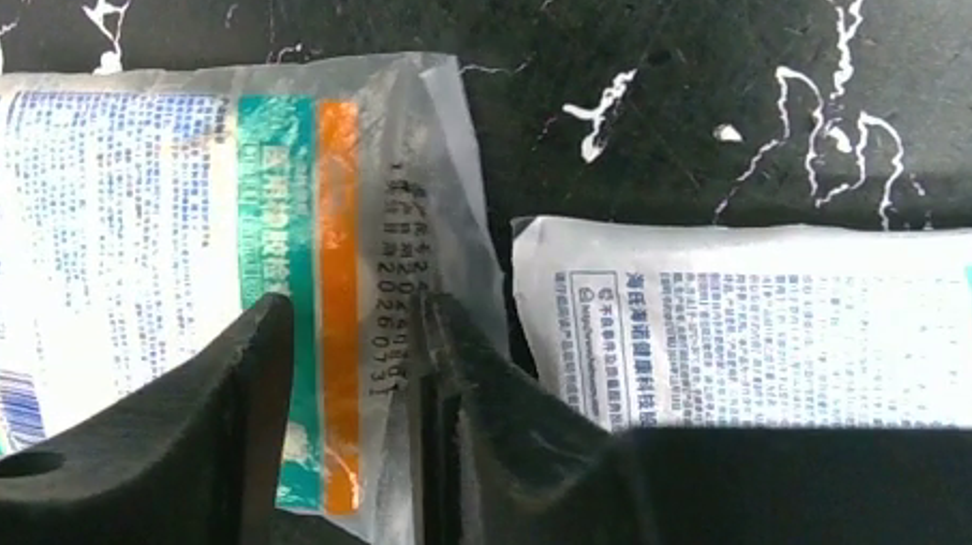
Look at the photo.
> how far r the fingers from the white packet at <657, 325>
approx. 53 millimeters
